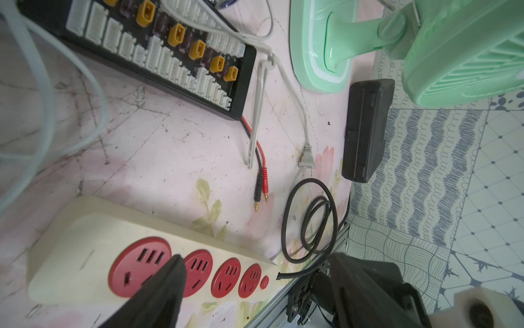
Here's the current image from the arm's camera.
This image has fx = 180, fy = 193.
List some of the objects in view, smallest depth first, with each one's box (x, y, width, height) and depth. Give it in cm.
1. white power strip: [27, 197, 251, 107], 10.3 cm
2. green desk fan: [290, 0, 234, 108], 15.2 cm
3. black parallel charging board: [18, 0, 238, 120], 15.4 cm
4. black plastic case: [342, 79, 53, 104], 41.0 cm

